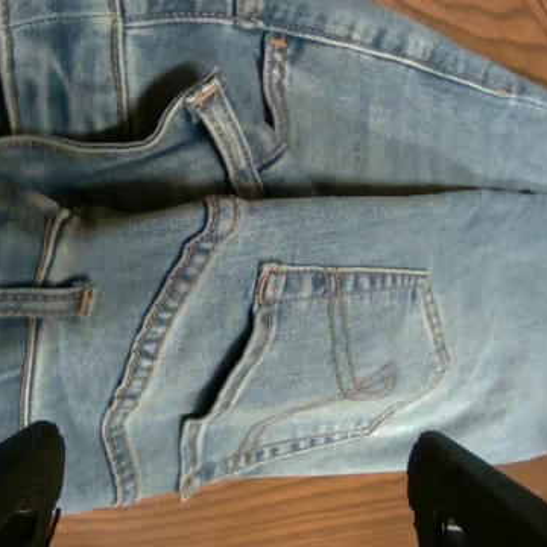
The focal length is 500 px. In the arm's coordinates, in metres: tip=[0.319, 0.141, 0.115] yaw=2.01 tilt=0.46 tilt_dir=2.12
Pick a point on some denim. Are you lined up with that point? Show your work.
Denim: pixel (287, 245)
Spot straight below the gripper: (107, 259)
Gap right in the image: about 0.079 m
Gap up in the image: about -0.006 m (measured parallel to the ground, though from here the point appears above the landing spot)
Image right, in the arm's axes = (cos(yaw), sin(yaw)) = (cos(2.01), sin(2.01)) = (-0.425, 0.905)
Image up, in the arm's axes = (-sin(yaw), cos(yaw)) = (-0.905, -0.425)
Move = gap right * image right + gap up * image up = 0.079 * (-0.425, 0.905) + (-0.006) * (-0.905, -0.425) = (-0.028, 0.074) m
Target = tip + move = (0.319, 0.141) + (-0.028, 0.074) = (0.291, 0.215) m
Distance to move = sqrt((-0.028)^2 + 0.074^2) = 0.079 m
Lined up (within 0.02 m)? 0.079 >= 0.02, so no
